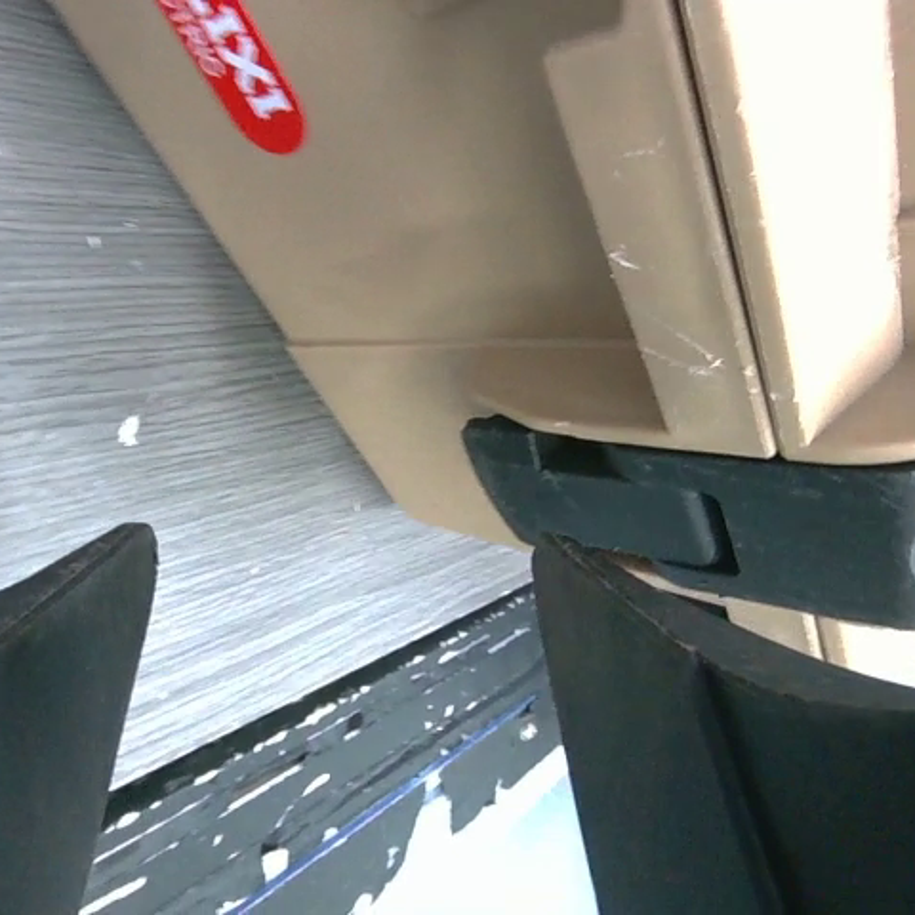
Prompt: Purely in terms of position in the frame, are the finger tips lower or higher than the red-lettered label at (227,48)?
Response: lower

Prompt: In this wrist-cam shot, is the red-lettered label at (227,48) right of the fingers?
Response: no

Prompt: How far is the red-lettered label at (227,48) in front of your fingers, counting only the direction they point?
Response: ~3.9in

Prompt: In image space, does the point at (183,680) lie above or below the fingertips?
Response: below

